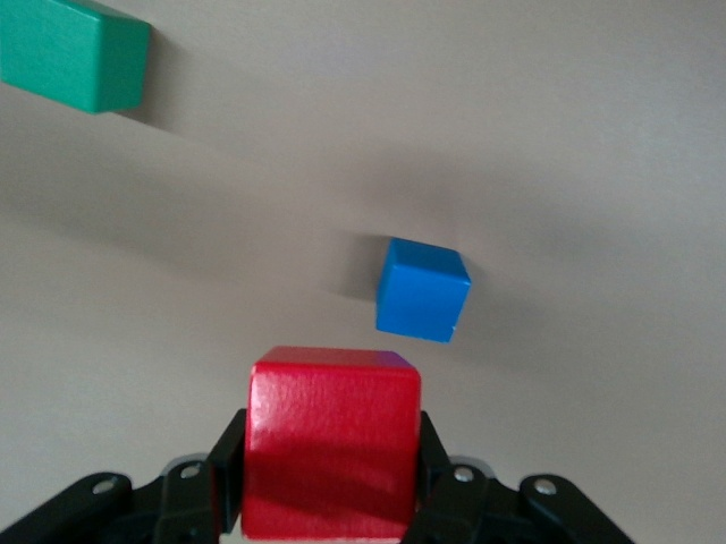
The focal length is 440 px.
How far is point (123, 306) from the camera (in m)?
0.330
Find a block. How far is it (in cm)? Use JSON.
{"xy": [331, 441], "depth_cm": 12.3}
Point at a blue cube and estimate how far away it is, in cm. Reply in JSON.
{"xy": [424, 286], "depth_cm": 27.0}
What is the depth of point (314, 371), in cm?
12.5
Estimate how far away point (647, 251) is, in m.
0.306
